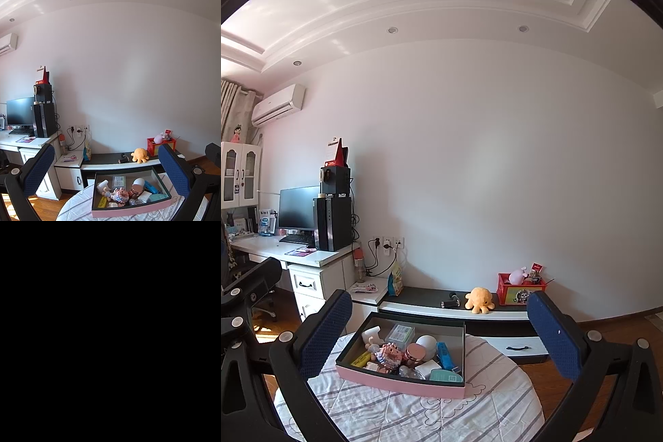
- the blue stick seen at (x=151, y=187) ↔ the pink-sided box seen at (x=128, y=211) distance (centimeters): 15
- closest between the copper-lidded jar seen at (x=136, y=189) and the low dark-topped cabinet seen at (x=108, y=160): copper-lidded jar
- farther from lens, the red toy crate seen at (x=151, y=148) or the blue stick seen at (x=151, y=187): red toy crate
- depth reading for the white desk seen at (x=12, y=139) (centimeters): 108
